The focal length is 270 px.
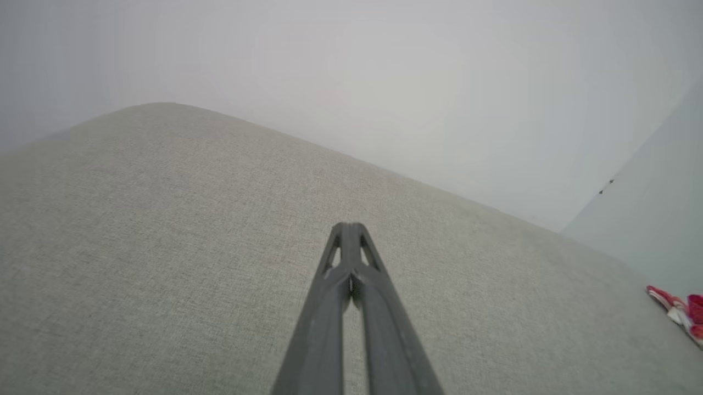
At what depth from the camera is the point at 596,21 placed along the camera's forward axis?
0.482 metres

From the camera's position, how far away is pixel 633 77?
1.742 feet

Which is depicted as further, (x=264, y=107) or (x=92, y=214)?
(x=264, y=107)

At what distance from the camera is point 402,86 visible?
57.2 cm

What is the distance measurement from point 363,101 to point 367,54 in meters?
0.095

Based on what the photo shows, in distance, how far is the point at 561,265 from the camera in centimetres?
34.7

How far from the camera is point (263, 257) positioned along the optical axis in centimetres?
22.8

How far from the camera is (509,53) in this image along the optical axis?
1.725 feet

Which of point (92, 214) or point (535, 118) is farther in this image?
point (535, 118)

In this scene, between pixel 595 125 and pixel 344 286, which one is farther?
pixel 595 125

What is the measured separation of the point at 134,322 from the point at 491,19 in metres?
0.659

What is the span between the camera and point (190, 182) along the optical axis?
0.280 m

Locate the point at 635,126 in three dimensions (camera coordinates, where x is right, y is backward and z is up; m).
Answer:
(0.663, -0.589, 0.137)

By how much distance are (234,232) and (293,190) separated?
0.095m

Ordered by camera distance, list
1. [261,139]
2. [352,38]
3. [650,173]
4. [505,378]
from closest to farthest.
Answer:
1. [505,378]
2. [261,139]
3. [352,38]
4. [650,173]

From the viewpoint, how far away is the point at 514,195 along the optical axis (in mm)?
696

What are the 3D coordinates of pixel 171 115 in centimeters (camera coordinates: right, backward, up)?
(-27.8, -41.2, 11.0)

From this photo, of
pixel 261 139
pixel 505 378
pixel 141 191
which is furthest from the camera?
pixel 261 139

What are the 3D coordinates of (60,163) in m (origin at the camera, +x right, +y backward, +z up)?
(-0.288, -0.254, 0.022)

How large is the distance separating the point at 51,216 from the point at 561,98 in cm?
81.5

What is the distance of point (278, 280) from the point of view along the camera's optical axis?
8.45 inches

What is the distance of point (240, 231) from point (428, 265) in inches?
7.43

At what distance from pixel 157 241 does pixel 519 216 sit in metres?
0.809
